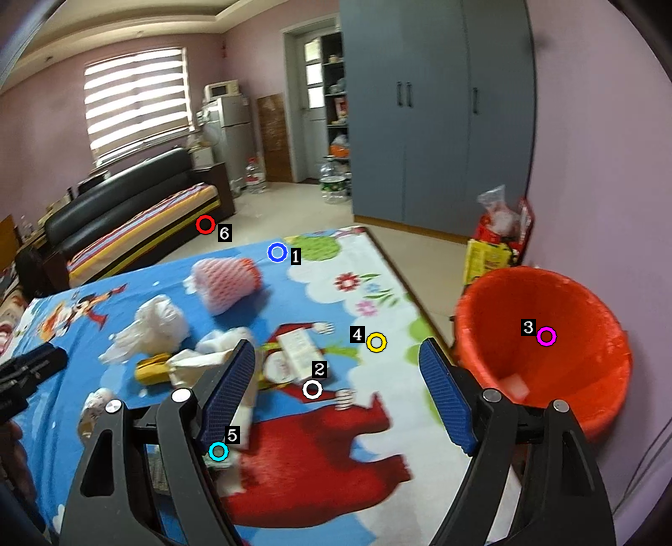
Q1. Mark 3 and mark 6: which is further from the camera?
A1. mark 6

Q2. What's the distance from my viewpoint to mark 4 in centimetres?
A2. 28.3

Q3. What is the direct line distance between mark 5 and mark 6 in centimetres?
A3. 228.0

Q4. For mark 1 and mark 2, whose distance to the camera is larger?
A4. mark 1

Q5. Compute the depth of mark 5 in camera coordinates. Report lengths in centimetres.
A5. 16.1

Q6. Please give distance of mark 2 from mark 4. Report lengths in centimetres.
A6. 9.0

